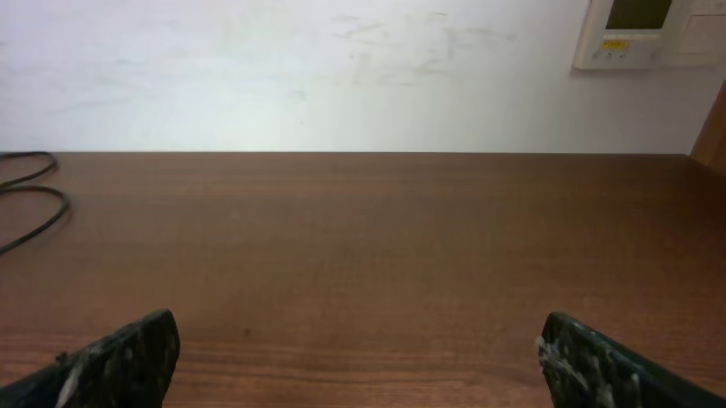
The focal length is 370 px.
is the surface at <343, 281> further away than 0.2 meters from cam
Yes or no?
Yes
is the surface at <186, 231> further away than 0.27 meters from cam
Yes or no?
Yes
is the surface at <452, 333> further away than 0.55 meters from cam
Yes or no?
No
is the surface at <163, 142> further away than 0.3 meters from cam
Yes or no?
Yes
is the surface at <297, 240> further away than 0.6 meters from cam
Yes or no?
No
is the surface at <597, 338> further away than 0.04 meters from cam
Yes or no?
Yes
